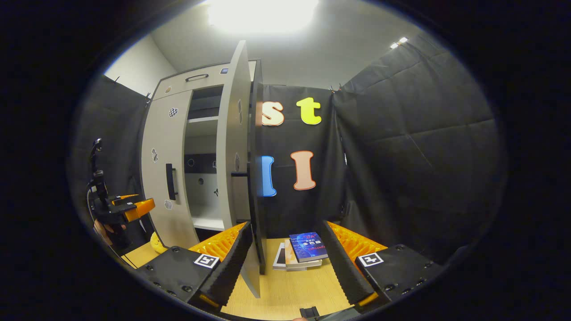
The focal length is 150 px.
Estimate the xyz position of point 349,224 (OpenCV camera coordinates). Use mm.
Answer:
(454, 491, 868)

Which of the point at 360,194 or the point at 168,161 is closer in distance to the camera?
the point at 168,161

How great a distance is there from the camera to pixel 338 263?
7.9 cm

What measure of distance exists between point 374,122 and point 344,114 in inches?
13.71

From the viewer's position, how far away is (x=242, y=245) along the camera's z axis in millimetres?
107

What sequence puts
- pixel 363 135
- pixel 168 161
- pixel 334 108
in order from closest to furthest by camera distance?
pixel 168 161 → pixel 363 135 → pixel 334 108

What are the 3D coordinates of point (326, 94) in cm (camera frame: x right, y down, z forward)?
(36.0, -71.0, 112.1)

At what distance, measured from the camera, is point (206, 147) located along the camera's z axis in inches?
18.05

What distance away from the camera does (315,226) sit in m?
1.02

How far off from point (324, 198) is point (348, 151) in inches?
16.94

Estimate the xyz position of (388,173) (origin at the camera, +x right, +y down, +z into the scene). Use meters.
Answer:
(0.530, 0.054, 0.605)

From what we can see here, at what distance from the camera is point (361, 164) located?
82.7cm

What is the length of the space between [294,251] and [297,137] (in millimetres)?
862

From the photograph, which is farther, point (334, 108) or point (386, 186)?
point (334, 108)

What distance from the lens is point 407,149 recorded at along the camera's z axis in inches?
18.72

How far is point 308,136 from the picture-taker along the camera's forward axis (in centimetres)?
99.5

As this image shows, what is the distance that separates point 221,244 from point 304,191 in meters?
0.92

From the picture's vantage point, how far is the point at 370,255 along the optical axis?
0.201 ft

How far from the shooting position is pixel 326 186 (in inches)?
40.95

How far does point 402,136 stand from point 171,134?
81.5 cm

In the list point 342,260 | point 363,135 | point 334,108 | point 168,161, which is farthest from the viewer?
point 334,108

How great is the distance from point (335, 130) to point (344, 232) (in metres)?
1.07

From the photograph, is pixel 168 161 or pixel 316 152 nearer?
pixel 168 161
